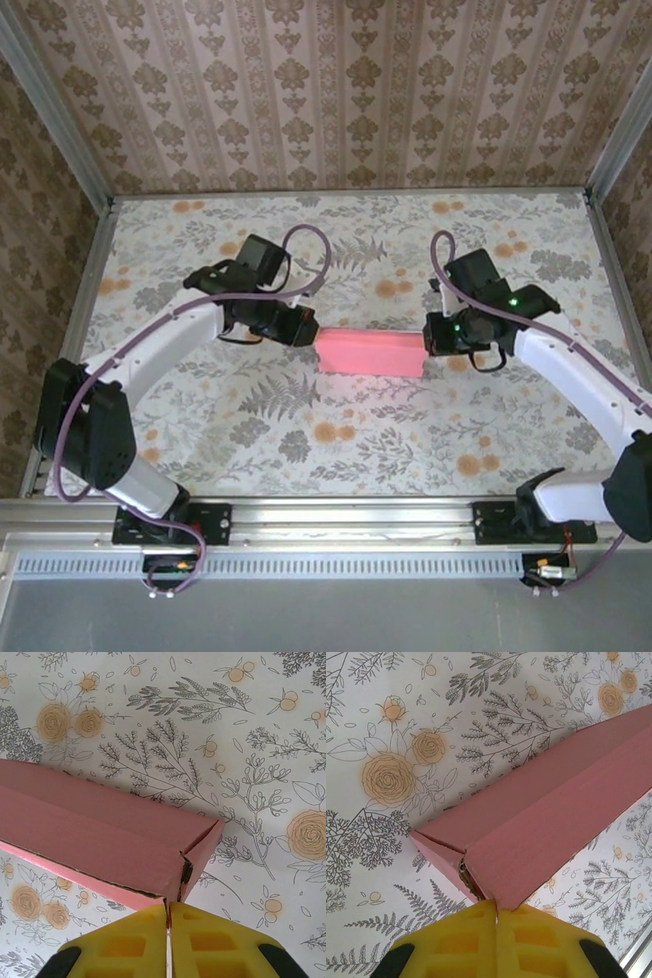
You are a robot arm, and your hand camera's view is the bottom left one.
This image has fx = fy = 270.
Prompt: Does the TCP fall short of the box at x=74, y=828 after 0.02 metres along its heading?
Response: yes

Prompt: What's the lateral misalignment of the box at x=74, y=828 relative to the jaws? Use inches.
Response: left: 1.7 inches

